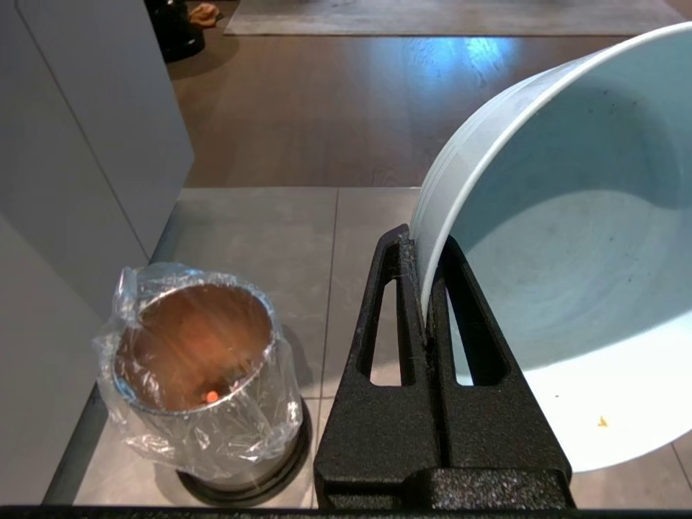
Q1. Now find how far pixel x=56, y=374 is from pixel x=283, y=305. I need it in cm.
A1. Approx. 41.7cm.

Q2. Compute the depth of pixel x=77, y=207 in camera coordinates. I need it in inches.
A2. Approx. 28.8in.

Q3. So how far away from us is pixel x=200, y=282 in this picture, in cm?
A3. Approx. 65.5cm.

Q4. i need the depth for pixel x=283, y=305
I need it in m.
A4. Approx. 0.985m.

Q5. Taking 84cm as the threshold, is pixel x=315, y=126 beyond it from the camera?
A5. Yes.

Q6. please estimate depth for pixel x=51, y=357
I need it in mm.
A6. Approx. 675mm.

